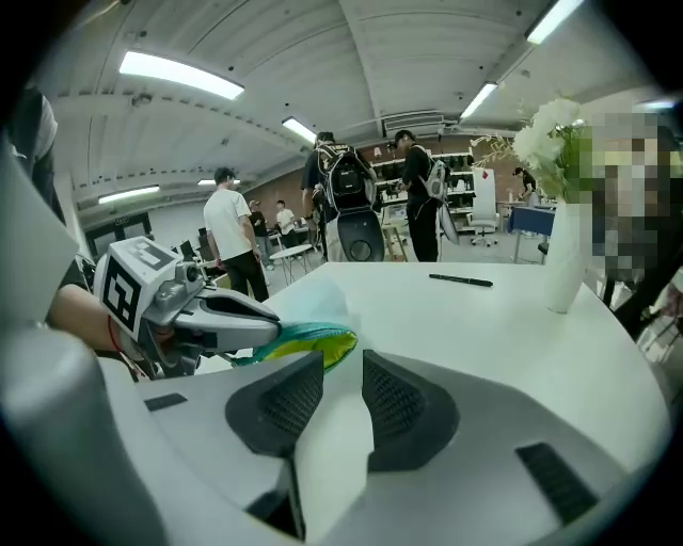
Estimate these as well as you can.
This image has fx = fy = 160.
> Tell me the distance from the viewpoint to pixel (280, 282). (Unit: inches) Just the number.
115.5
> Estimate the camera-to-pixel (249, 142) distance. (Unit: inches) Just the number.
98.4
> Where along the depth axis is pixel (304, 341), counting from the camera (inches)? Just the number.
6.4
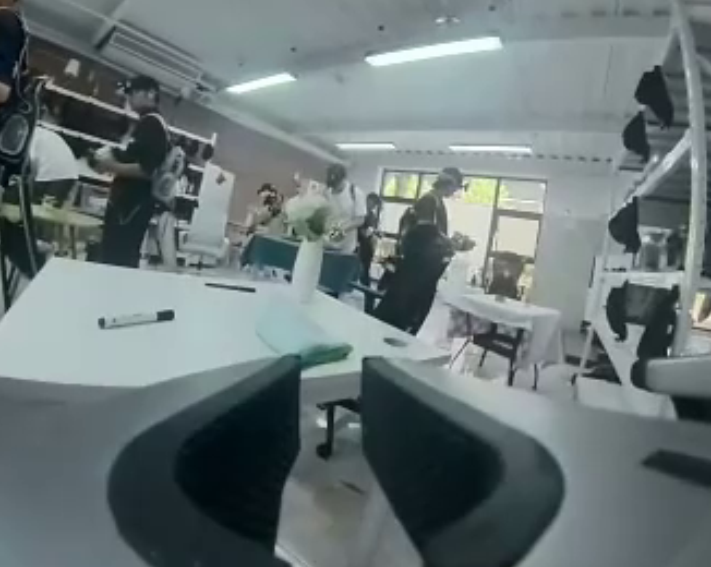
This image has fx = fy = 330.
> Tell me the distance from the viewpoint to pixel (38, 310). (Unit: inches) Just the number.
15.7
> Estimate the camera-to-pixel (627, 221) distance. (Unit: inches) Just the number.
55.2
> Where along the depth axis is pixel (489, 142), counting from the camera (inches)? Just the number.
173.3
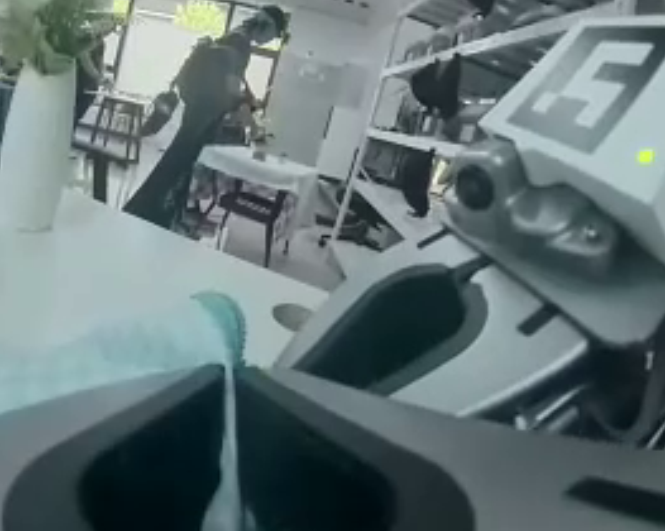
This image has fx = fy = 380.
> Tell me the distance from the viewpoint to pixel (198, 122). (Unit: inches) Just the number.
32.7
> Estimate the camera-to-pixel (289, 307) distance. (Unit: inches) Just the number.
16.5
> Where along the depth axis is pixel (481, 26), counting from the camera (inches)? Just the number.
58.1
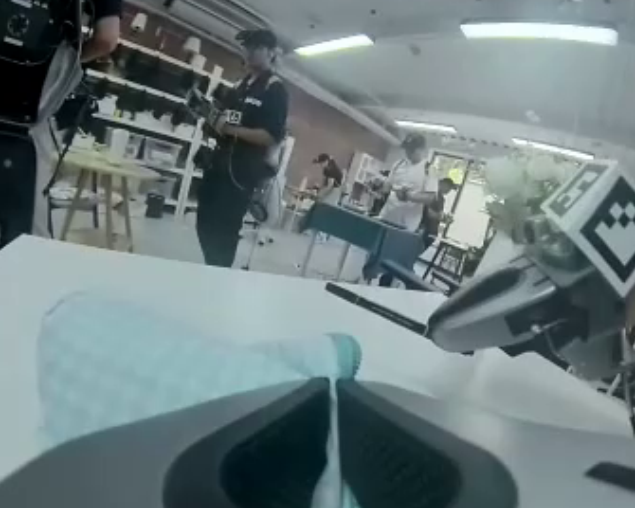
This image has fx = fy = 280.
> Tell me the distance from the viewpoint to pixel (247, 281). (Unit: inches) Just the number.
16.1
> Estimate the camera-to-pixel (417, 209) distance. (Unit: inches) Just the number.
94.1
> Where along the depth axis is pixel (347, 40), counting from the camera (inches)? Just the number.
102.8
